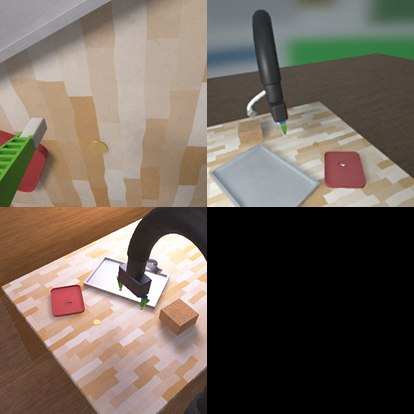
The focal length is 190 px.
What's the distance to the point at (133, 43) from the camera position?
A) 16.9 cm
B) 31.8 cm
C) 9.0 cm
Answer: A)
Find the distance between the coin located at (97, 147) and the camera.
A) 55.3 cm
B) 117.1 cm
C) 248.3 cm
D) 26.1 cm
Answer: D)
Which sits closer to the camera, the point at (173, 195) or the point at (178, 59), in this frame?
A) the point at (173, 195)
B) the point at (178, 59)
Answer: B)
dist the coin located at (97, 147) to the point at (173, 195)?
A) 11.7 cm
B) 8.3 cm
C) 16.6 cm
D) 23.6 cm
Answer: C)
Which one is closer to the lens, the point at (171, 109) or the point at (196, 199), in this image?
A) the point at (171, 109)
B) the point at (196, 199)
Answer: A)
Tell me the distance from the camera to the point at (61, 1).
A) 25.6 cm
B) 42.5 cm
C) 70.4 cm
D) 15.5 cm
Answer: D)
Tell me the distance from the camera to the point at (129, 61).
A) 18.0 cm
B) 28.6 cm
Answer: A)
